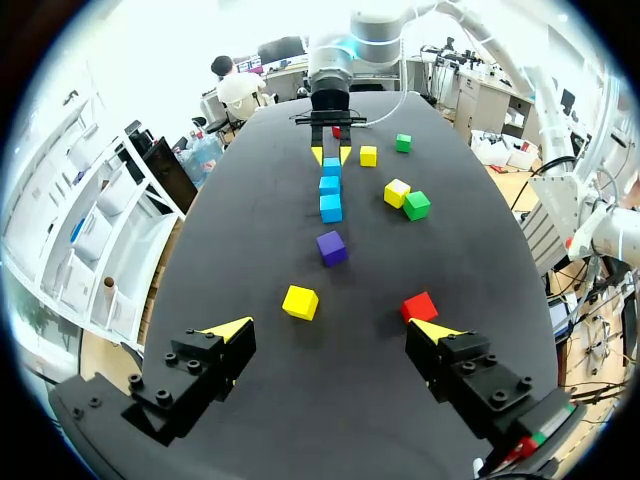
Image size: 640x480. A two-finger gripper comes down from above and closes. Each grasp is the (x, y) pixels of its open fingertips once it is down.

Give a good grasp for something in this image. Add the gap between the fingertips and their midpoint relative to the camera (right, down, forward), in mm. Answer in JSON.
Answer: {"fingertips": [[314, 259], [349, 245]], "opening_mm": 52, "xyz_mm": [3, 11, 286]}

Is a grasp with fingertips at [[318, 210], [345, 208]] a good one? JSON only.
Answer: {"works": true}

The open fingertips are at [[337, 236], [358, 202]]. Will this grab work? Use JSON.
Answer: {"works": false, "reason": "slips"}

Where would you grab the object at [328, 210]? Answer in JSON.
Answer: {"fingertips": [[316, 214], [347, 210]]}

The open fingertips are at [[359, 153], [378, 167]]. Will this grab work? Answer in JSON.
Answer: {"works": true}

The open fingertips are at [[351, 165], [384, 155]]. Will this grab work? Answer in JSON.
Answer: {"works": true}

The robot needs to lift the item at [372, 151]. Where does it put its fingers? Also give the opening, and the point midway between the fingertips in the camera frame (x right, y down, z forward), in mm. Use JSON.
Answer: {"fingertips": [[356, 159], [381, 160]], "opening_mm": 50, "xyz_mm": [78, -169, 393]}

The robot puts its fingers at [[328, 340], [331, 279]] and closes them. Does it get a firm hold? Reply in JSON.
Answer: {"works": false, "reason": "misses"}

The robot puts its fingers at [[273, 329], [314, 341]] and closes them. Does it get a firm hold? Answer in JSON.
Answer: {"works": false, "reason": "misses"}

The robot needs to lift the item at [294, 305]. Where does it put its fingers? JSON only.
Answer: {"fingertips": [[287, 284], [321, 329]]}

